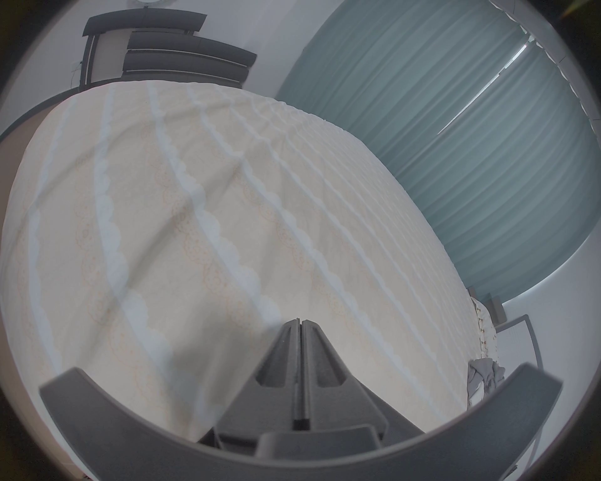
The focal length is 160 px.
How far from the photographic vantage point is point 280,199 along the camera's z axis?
18.5 centimetres

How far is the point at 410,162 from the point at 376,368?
1.488m

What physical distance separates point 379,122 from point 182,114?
1520mm

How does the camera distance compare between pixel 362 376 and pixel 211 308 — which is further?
pixel 362 376

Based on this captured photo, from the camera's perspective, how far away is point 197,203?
0.124 m

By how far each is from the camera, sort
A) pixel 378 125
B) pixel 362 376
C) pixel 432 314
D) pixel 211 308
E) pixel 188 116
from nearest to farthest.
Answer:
pixel 211 308 < pixel 362 376 < pixel 188 116 < pixel 432 314 < pixel 378 125

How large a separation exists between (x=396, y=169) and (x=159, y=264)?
1.563 metres

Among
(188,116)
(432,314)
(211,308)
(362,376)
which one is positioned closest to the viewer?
(211,308)

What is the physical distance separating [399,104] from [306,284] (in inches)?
63.88

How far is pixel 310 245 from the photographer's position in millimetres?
175

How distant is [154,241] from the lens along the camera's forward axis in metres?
0.091

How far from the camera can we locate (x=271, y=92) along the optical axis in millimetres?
1484

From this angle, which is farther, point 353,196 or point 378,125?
point 378,125

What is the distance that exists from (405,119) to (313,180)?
1416 mm

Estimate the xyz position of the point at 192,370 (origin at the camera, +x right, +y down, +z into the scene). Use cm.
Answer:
(-6.3, 7.7, 6.9)

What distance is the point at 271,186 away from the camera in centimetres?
18.7

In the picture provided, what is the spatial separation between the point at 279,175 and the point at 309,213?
0.216ft

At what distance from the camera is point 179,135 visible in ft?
0.477

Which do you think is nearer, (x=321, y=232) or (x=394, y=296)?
(x=321, y=232)

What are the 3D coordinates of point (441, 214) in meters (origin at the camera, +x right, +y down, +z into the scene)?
(1.186, -0.214, 1.074)

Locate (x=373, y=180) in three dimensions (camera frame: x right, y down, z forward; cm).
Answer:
(25.1, -20.1, 50.3)

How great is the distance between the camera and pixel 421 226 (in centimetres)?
66.4

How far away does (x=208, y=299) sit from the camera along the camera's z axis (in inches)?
3.79
